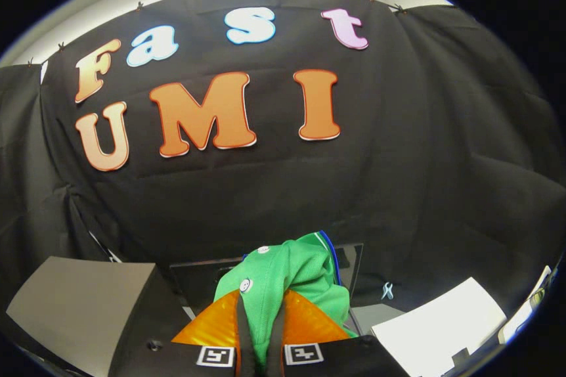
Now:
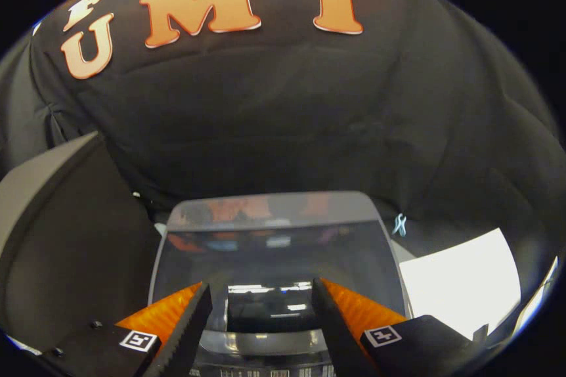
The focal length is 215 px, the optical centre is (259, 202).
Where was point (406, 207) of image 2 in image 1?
[390, 276]
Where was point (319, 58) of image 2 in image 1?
[304, 170]
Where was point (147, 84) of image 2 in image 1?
[161, 190]
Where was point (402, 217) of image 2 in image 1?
[388, 285]
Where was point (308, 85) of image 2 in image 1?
[296, 195]
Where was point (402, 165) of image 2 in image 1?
[382, 244]
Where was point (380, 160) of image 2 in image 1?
[362, 245]
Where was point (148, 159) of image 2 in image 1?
[160, 253]
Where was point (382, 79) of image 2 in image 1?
[357, 179]
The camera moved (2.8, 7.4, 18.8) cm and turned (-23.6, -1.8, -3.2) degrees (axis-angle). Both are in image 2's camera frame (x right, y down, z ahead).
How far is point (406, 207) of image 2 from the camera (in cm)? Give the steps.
Match in image 1: (390, 276)
Lens distortion: too large to triangulate
Depth ≈ 99.0 cm
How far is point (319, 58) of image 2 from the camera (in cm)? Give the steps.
Match in image 1: (304, 170)
Lens distortion: too large to triangulate
Depth ≈ 52.6 cm
